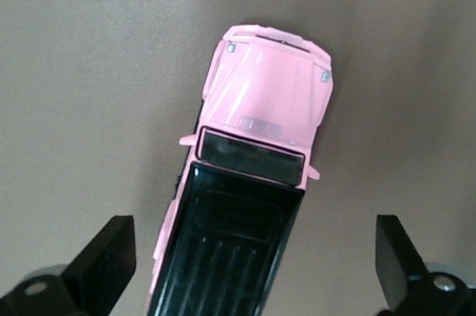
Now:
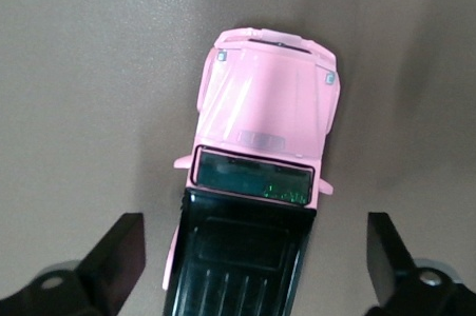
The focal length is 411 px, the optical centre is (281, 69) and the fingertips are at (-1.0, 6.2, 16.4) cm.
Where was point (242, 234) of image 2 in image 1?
[238, 207]
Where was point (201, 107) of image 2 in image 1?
[207, 93]
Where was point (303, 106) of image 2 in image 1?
[299, 99]
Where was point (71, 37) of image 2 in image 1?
[88, 18]
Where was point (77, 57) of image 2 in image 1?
[92, 38]
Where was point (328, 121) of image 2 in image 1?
[320, 115]
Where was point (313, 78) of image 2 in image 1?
[311, 75]
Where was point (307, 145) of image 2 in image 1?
[300, 134]
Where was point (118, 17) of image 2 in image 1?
[134, 4]
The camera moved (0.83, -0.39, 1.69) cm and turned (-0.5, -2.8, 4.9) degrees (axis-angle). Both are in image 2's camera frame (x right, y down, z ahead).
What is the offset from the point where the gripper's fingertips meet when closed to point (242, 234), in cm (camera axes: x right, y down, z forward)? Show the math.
In image 1: (238, 207)
Lens distortion: small
Without the rotation = (238, 207) rotated by (0.5, 2.8, -4.9) degrees = (270, 205)
Parallax in y = 205 - 234 = -29 px
Pixels from centre = 205 - 69 = 136 px
Depth = (focal length * move down - pixels from centre * move ahead) / parallax = (411 * (-0.39) - 136 * 1.69) / (-29) = (-160.29 - 229.84) / (-29) = -390.13 / (-29) = 13.5 cm
Right of the camera = (x - centre x) * depth / focal length = (242 - 281) * 13.5 / 411 = -1.3 cm
Down from the camera = (y - centre y) * depth / focal length = (234 - 69) * 13.5 / 411 = 5.4 cm
From the fingertips = (right, down, depth) - fingertips = (-1.3, 5.4, 13.5) - (-1.0, 6.2, 16.4) = (-0.3, -0.8, -2.9) cm
Would closing now pinch that exact spot? maybe
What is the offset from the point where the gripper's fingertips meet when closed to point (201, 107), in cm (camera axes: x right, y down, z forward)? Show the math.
In image 1: (207, 93)
Lens distortion: small
Without the rotation = (207, 93) rotated by (0.5, 2.8, -4.9) degrees = (230, 95)
Parallax in x = 230 - 201 = 29 px
Pixels from centre = 230 - 281 = -51 px
Depth = (focal length * move right - pixels from centre * move ahead) / parallax = (411 * 0.83 - (-51) * 1.69) / 29 = (341.13 - (-86.19)) / 29 = 427.32 / 29 = 14.7 cm
Right of the camera = (x - centre x) * depth / focal length = (201 - 281) * 14.7 / 411 = -2.9 cm
Down from the camera = (y - centre y) * depth / focal length = (107 - 69) * 14.7 / 411 = 1.4 cm
From the fingertips = (right, down, depth) - fingertips = (-2.9, 1.4, 14.7) - (-1.0, 6.2, 16.4) = (-1.9, -4.8, -1.7) cm
Would closing now pinch that exact spot? no
